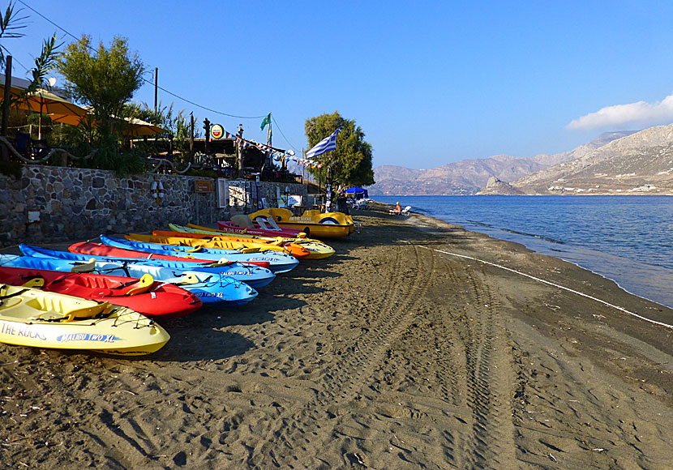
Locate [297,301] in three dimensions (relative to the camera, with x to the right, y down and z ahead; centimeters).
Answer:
(-74, 129, 755)

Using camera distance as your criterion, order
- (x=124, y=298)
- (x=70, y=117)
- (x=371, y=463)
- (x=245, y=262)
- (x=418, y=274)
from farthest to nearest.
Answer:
1. (x=70, y=117)
2. (x=418, y=274)
3. (x=245, y=262)
4. (x=124, y=298)
5. (x=371, y=463)

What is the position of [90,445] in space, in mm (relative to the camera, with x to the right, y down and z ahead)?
(-1951, 1668, 3100)

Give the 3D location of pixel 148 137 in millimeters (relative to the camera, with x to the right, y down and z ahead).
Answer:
(-9873, -5139, 20562)

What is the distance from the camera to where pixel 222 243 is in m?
10.1

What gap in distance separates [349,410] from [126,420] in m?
2.02

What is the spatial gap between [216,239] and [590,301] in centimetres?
923

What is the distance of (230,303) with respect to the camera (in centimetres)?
638

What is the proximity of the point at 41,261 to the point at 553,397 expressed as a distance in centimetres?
805

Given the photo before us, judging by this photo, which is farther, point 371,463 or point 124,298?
point 124,298

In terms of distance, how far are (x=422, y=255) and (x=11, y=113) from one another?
17012 millimetres

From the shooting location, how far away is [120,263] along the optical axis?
7.04 metres

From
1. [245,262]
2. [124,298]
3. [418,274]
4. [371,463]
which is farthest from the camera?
[418,274]

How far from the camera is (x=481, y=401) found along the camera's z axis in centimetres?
423

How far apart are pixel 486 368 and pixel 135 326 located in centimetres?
434

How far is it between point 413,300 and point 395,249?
23.9 ft

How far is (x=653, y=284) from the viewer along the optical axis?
11141mm

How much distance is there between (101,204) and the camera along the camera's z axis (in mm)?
11797

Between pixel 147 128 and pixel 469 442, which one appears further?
pixel 147 128

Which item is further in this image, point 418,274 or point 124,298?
point 418,274

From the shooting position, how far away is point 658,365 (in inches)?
220

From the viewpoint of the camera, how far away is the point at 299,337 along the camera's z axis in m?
5.70

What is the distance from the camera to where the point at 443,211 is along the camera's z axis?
214 feet
